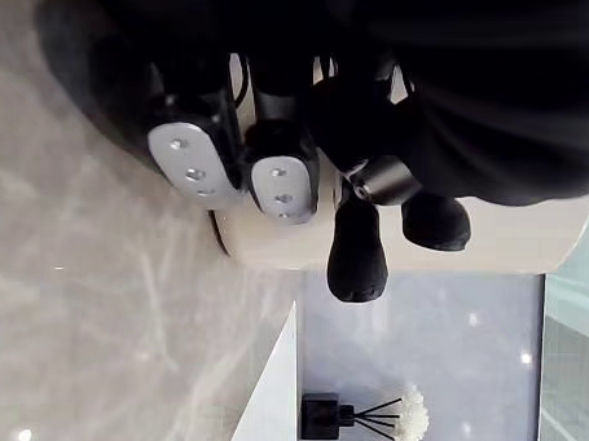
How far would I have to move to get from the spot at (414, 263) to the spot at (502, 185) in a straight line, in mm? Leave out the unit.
90
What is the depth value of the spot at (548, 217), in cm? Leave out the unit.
12.9
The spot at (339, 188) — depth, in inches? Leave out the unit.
4.5
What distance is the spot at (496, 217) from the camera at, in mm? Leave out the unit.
132
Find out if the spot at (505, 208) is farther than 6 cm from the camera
Yes.
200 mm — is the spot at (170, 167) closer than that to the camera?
Yes.
